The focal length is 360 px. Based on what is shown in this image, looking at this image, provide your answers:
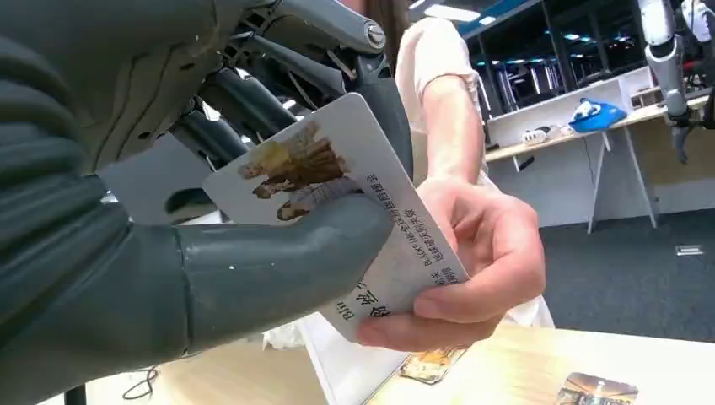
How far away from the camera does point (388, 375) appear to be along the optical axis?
42.1 cm

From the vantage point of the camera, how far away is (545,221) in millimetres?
3184
